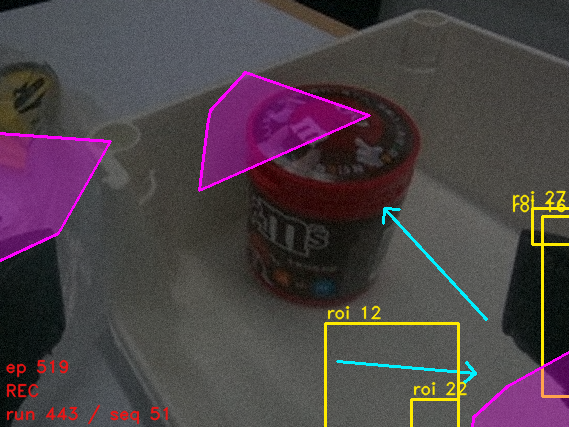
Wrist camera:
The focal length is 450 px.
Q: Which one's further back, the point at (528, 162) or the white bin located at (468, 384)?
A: point at (528, 162)
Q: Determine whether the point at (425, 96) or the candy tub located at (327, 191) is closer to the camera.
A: candy tub located at (327, 191)
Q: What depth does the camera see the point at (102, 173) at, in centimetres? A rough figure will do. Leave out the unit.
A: 14
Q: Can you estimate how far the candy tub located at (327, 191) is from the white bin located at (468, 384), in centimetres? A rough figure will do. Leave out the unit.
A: 10
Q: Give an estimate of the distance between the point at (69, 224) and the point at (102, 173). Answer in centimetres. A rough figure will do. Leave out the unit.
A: 3
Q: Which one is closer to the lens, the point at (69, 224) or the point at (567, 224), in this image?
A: point at (69, 224)
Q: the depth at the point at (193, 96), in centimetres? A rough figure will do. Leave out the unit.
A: 17
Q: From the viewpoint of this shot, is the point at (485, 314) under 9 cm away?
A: no
